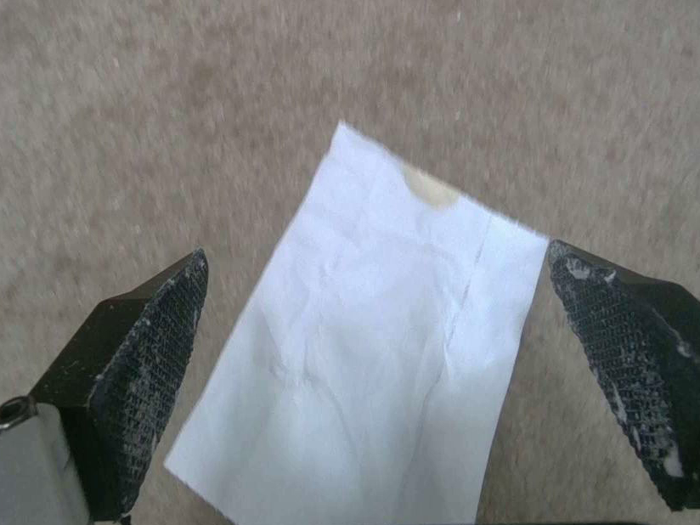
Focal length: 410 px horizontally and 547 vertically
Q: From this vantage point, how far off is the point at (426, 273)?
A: 193 mm
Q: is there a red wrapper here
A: No
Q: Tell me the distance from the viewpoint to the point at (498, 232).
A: 198 mm
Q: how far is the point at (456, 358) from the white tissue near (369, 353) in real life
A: 38 mm
